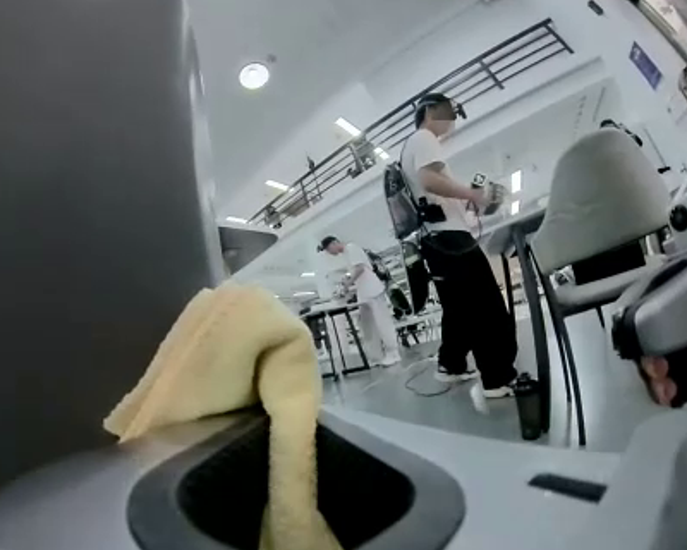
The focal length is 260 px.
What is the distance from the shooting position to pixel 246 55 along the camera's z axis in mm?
3960

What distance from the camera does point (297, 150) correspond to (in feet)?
22.625

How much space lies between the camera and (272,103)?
5198 mm

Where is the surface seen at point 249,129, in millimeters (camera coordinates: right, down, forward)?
(-2187, -3647, 5677)

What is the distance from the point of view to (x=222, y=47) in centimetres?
361.6

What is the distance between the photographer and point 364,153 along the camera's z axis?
15.319 feet

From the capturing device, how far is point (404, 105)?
401.8cm

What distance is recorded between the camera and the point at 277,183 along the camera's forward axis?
802.3cm

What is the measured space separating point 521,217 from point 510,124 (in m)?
3.285

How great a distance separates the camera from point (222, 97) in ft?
15.163

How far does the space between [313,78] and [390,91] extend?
1.684 meters

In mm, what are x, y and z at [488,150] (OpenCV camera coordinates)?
(2190, -1816, 3545)

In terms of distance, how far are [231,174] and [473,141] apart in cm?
635.8

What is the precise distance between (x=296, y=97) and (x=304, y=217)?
295.8 cm

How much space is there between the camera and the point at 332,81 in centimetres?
505.2

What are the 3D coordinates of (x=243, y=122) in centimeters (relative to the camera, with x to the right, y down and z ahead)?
(-228.0, -372.0, 543.8)

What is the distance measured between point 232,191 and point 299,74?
4.369 meters
